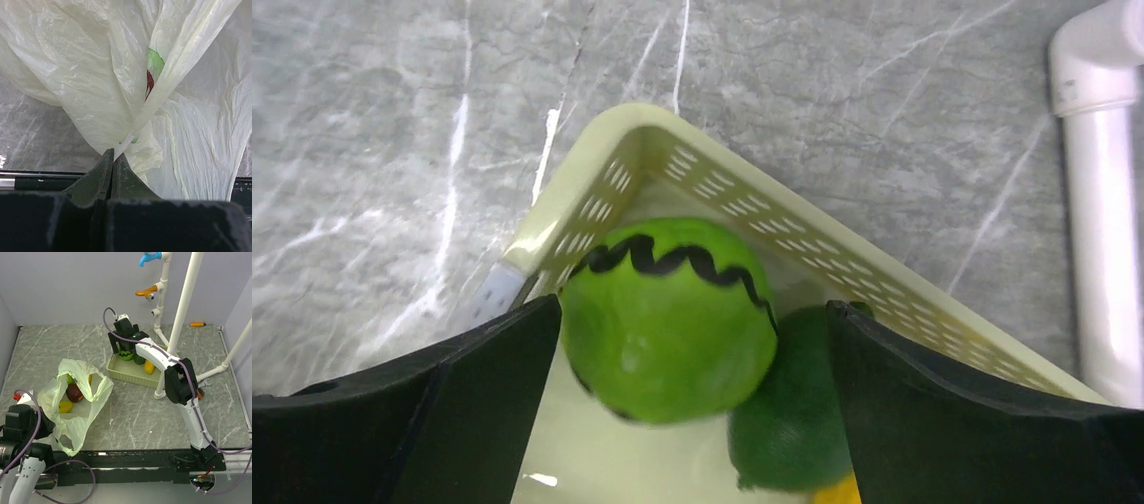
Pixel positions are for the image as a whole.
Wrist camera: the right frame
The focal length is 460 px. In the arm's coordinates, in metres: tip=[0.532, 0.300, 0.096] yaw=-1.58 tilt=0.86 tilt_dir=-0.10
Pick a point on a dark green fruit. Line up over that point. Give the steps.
Dark green fruit: pixel (788, 441)
Spot straight below the gripper: (688, 306)
Error right in the image ≈ 0.040 m
Error up in the image ≈ -0.056 m
Image right, in the arm's axes = (cos(yaw), sin(yaw)) = (cos(-1.58), sin(-1.58)) = (-0.009, -1.000)
Image up, in the arm's axes = (-sin(yaw), cos(yaw)) = (1.000, -0.009)
Move = error right * image right + error up * image up = 0.040 * (-0.009, -1.000) + (-0.056) * (1.000, -0.009) = (-0.056, -0.039) m
Target = tip + move = (0.532, 0.300) + (-0.056, -0.039) = (0.476, 0.261) m
Length of the move = sqrt((-0.056)^2 + (-0.039)^2) = 0.068 m
Lined up before moving (within 0.02 m)? 0.068 >= 0.02, so no
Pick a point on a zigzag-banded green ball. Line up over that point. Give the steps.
Zigzag-banded green ball: pixel (668, 336)
Spot straight below the gripper: (688, 306)
Error right in the image ≈ -0.007 m
Error up in the image ≈ -0.007 m
Image right, in the arm's axes = (cos(yaw), sin(yaw)) = (cos(-1.58), sin(-1.58)) = (-0.009, -1.000)
Image up, in the arm's axes = (-sin(yaw), cos(yaw)) = (1.000, -0.009)
Move = error right * image right + error up * image up = -0.007 * (-0.009, -1.000) + (-0.007) * (1.000, -0.009) = (-0.007, 0.007) m
Target = tip + move = (0.532, 0.300) + (-0.007, 0.007) = (0.525, 0.307) m
Length of the move = sqrt((-0.007)^2 + 0.007^2) = 0.010 m
Lined up before moving (within 0.02 m)? 0.010 < 0.02, so yes
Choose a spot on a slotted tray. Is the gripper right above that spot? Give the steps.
Slotted tray: pixel (841, 252)
Spot straight below the gripper: (688, 306)
Error right in the image ≈ 0.055 m
Error up in the image ≈ 0.018 m
Image right, in the arm's axes = (cos(yaw), sin(yaw)) = (cos(-1.58), sin(-1.58)) = (-0.009, -1.000)
Image up, in the arm's axes = (-sin(yaw), cos(yaw)) = (1.000, -0.009)
Move = error right * image right + error up * image up = 0.055 * (-0.009, -1.000) + 0.018 * (1.000, -0.009) = (0.018, -0.055) m
Target = tip + move = (0.532, 0.300) + (0.018, -0.055) = (0.550, 0.245) m
Length of the move = sqrt(0.018^2 + (-0.055)^2) = 0.058 m
Lined up (within 0.02 m)? 0.058 >= 0.02, so no
